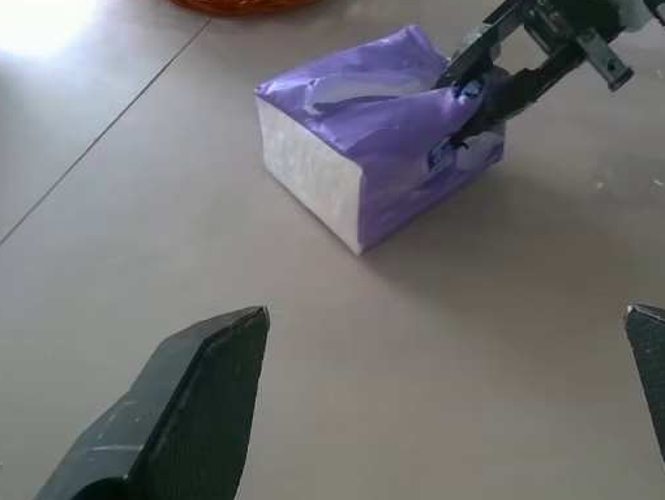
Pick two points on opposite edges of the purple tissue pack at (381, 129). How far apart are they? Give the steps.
Actual size ≈ 9.7 cm
Edges: (332, 55), (431, 204)
Apparent size = sqrt((431 - 332)^2 + (204 - 55)^2) = 179 px
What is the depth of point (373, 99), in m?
0.260
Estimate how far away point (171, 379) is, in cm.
6.9
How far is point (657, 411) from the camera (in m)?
0.090
